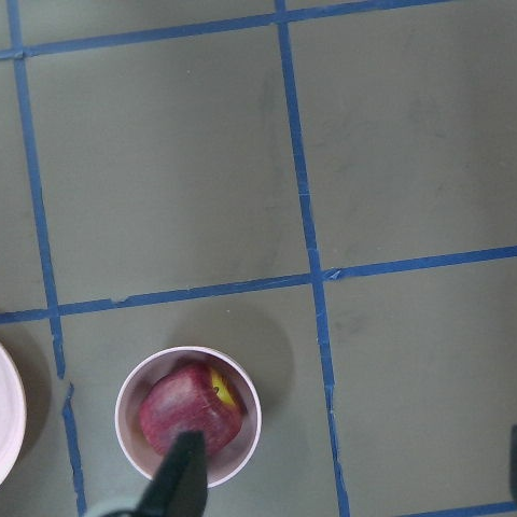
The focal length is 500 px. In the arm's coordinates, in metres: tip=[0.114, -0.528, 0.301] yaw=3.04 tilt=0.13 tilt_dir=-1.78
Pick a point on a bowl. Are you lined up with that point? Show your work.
Bowl: pixel (231, 460)
Spot straight below the gripper: (330, 331)
Gap right in the image ~ -0.088 m
Gap up in the image ~ -0.101 m
Image right, in the arm's axes = (cos(yaw), sin(yaw)) = (cos(3.04), sin(3.04)) = (-0.995, 0.101)
Image up, in the arm's axes = (-sin(yaw), cos(yaw)) = (-0.101, -0.995)
Move = gap right * image right + gap up * image up = -0.088 * (-0.995, 0.101) + (-0.101) * (-0.101, -0.995) = (0.098, 0.092) m
Goal = tip + move = (0.114, -0.528) + (0.098, 0.092) = (0.212, -0.436) m
Distance to move = sqrt(0.098**2 + 0.092**2) = 0.134 m
Lined up (within 0.02 m)? 0.134 >= 0.02, so no
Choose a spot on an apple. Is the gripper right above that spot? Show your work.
Apple: pixel (192, 399)
Spot straight below the gripper: (330, 331)
Gap right in the image ~ -0.114 m
Gap up in the image ~ -0.044 m
Image right, in the arm's axes = (cos(yaw), sin(yaw)) = (cos(3.04), sin(3.04)) = (-0.995, 0.101)
Image up, in the arm's axes = (-sin(yaw), cos(yaw)) = (-0.101, -0.995)
Move = gap right * image right + gap up * image up = -0.114 * (-0.995, 0.101) + (-0.044) * (-0.101, -0.995) = (0.118, 0.032) m
Goal = tip + move = (0.114, -0.528) + (0.118, 0.032) = (0.232, -0.496) m
Distance to move = sqrt(0.118**2 + 0.032**2) = 0.122 m
Lined up (within 0.02 m)? 0.122 >= 0.02, so no
